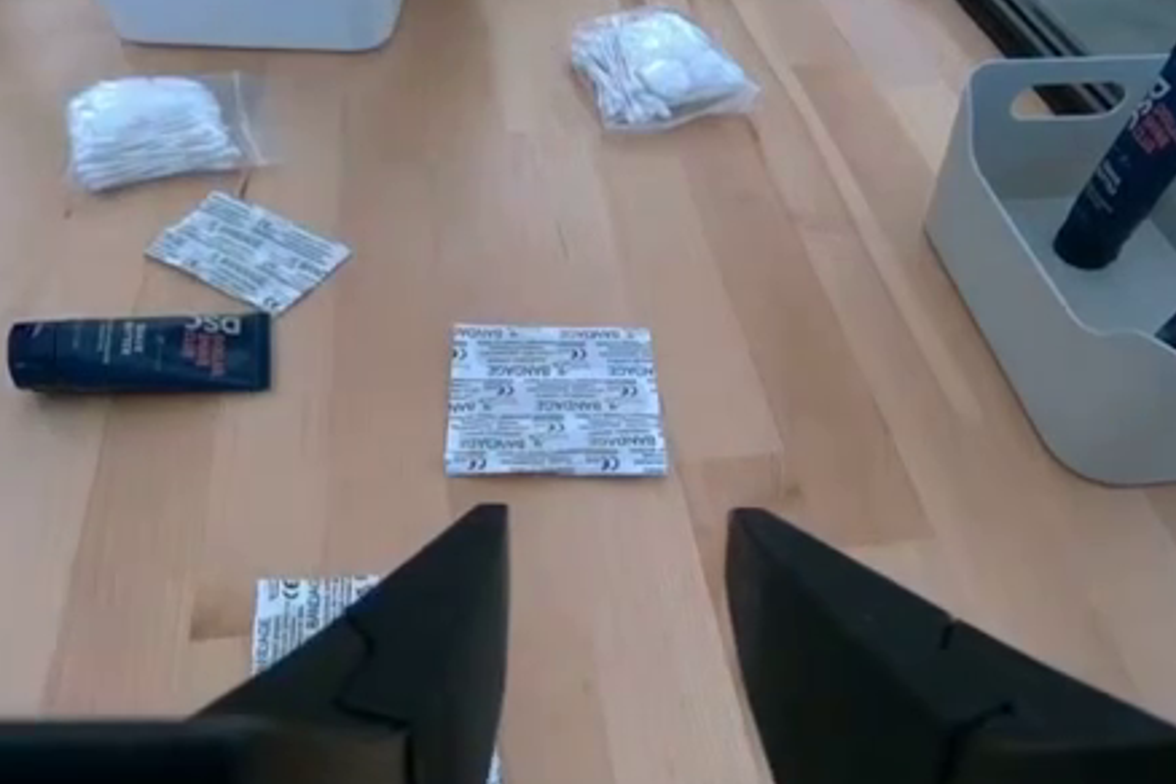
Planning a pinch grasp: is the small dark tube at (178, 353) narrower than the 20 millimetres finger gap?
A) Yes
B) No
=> B) No
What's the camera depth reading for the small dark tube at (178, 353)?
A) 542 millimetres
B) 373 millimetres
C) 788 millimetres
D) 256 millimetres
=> B) 373 millimetres
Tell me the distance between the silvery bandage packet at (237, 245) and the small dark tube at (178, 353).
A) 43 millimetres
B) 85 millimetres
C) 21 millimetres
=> B) 85 millimetres
